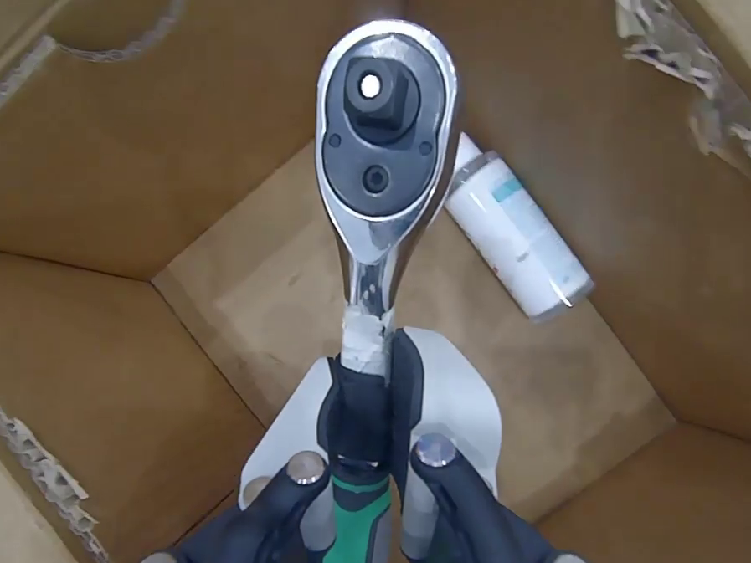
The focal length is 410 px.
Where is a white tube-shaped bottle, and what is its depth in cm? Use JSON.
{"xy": [515, 235], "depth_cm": 21.8}
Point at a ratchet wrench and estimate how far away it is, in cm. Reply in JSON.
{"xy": [386, 144], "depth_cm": 8.6}
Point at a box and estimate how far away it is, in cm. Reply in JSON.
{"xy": [68, 150], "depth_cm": 14.6}
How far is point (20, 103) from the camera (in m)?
0.122
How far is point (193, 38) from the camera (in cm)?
14.6
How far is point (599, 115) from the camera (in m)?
0.143
